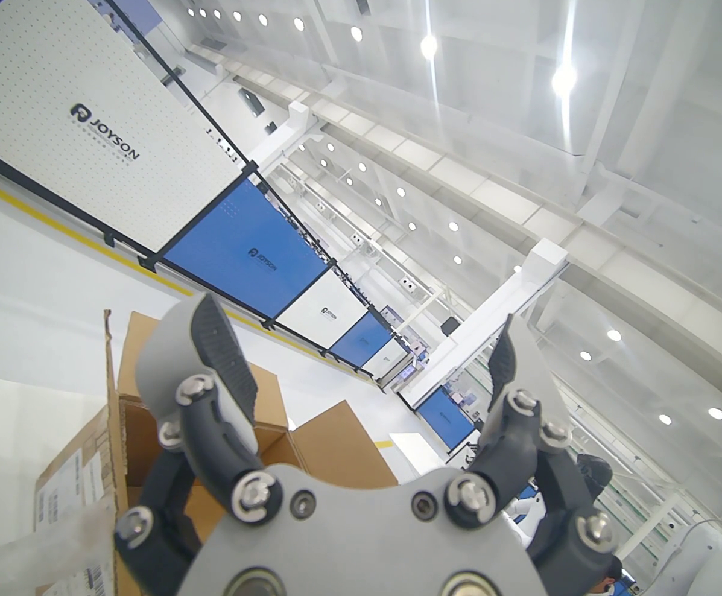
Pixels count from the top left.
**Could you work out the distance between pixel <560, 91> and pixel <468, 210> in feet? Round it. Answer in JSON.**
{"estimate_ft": 9}

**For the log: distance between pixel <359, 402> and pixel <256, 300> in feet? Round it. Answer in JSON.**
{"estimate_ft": 7}

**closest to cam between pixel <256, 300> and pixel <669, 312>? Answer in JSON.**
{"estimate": "pixel <256, 300>"}

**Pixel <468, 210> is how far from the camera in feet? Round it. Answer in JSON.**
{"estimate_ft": 21}

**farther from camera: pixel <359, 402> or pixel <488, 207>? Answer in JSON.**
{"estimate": "pixel <488, 207>"}

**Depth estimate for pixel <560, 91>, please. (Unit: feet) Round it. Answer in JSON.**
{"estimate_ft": 13}

